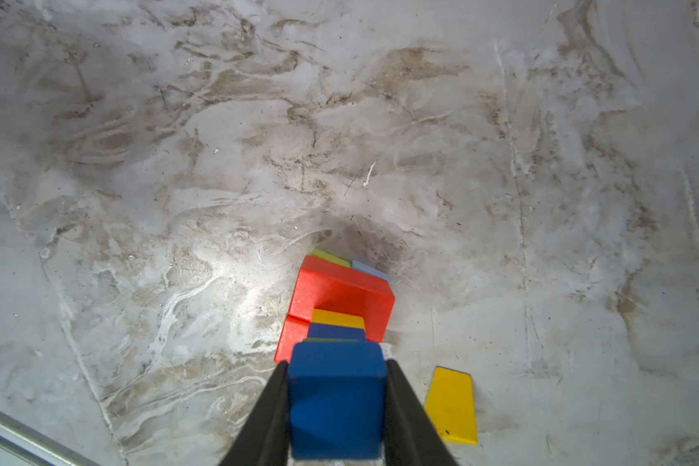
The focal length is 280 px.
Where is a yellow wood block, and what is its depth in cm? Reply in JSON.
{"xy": [317, 252], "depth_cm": 20.1}
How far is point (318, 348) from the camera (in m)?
0.091
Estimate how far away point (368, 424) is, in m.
0.084
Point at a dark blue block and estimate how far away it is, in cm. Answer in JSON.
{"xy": [336, 372], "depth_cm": 8.4}
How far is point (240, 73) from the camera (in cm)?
19.2
